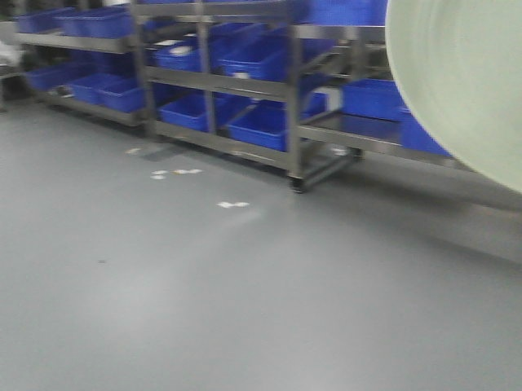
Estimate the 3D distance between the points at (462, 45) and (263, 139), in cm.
214.5
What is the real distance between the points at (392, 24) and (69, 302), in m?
1.526
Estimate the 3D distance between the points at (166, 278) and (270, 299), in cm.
42.4
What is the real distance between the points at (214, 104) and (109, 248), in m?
1.469
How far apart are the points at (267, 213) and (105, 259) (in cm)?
80.5
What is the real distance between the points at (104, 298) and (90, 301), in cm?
5.0
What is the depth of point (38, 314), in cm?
141.2
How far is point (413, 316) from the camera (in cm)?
135.7
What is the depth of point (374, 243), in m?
1.777
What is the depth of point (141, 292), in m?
1.488
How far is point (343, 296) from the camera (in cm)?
144.4
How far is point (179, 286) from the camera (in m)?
1.521
